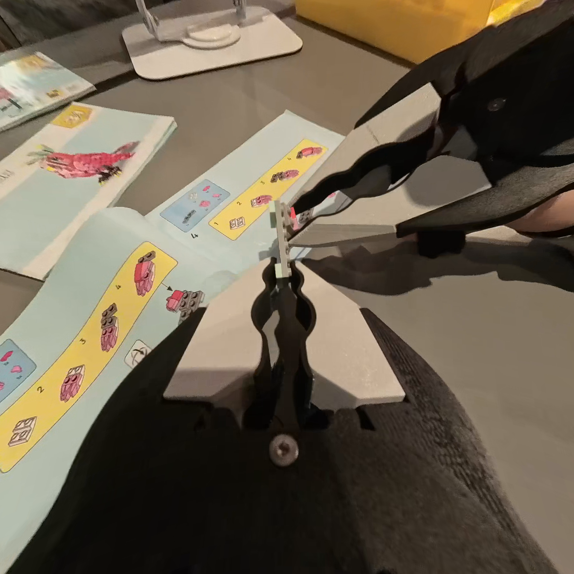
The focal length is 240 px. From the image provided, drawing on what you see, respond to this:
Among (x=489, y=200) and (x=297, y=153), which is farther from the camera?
(x=297, y=153)

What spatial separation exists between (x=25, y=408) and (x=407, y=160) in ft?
0.863

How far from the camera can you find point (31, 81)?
284 millimetres

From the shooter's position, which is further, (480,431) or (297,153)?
(297,153)

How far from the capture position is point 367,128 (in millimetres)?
135

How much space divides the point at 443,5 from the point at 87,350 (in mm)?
470

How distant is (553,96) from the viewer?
9.7 centimetres

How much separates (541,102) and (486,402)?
152 mm

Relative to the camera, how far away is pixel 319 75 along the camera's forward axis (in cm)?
30.6

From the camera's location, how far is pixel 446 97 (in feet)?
0.392

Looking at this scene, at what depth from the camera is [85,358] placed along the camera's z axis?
147 millimetres

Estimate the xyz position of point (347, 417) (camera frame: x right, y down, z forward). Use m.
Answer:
(0.015, 0.032, 0.059)

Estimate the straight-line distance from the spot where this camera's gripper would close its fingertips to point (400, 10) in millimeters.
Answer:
376

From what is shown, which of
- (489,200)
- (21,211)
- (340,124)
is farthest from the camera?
(340,124)

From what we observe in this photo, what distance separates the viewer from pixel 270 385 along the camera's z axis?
14.6 cm

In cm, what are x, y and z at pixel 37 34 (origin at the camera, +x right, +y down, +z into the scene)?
(-193.7, -196.2, 187.2)

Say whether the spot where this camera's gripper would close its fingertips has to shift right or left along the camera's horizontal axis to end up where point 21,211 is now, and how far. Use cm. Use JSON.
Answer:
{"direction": "left", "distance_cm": 21.7}

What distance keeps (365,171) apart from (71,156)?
27.2 cm

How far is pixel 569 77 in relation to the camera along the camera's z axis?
0.313 ft

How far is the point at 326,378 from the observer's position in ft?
0.227

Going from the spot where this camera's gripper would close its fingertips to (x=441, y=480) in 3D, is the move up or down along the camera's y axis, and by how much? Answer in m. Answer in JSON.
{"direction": "down", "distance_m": 0.052}

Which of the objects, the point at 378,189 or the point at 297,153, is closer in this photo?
the point at 378,189

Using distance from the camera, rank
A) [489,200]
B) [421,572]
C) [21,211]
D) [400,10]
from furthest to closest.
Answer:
[400,10], [21,211], [489,200], [421,572]

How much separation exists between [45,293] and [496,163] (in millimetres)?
263

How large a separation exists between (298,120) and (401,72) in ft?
0.568

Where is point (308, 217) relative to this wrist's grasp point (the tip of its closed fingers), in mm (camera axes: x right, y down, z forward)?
(16, -38, 31)

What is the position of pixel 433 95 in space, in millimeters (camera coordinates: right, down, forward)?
(74, -96, 121)
